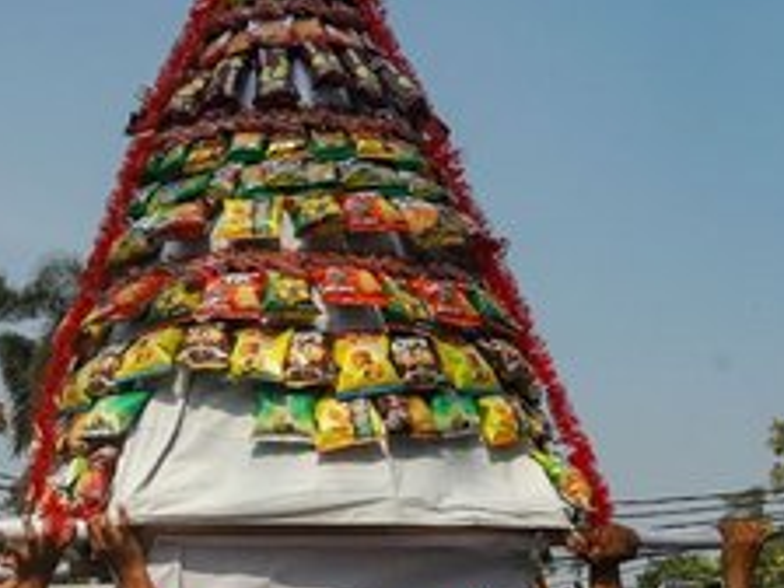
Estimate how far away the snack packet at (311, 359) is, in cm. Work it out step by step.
Endpoints: (308, 330), (308, 388)
Physical size: about 20.6 cm
Size in the image = 388 - 330 = 58 px
Focal length: about 1660 px
Distance from the camera = focal length * physical size / size in the image = 1660 * 20.6 / 58 = 589.6 cm
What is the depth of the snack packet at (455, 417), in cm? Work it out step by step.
Endpoints: (431, 415), (479, 415)
Physical size: about 17.4 cm
Size in the image = 479 - 431 = 48 px
Distance from the camera = focal length * physical size / size in the image = 1660 * 17.4 / 48 = 601.7 cm
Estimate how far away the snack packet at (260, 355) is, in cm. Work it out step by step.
Endpoints: (230, 356), (286, 356)
Physical size: about 20.3 cm
Size in the image = 286 - 230 = 56 px
Distance from the camera = focal length * physical size / size in the image = 1660 * 20.3 / 56 = 601.8 cm
